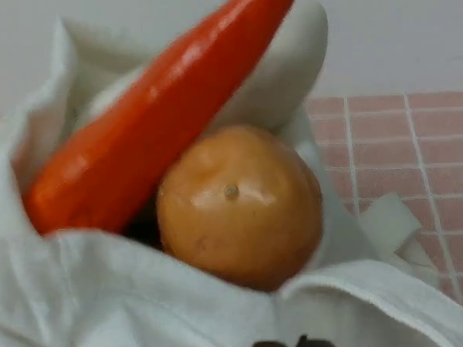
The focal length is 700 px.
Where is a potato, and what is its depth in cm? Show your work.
Position in the image: (239, 203)
Edge pixels: (167, 171), (320, 238)
Size in pixels = sqrt((320 - 167)^2 + (238 - 171)^2) = 167 px
Actual size: about 6.3 cm
Distance from the camera = focal length * actual size / size in pixels = 700 * 6.3 / 167 = 26.4 cm
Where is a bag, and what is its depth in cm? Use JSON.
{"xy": [30, 338], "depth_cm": 24.1}
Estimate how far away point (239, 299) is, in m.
0.249
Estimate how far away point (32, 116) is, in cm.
28.6
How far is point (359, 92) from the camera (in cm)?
60.3
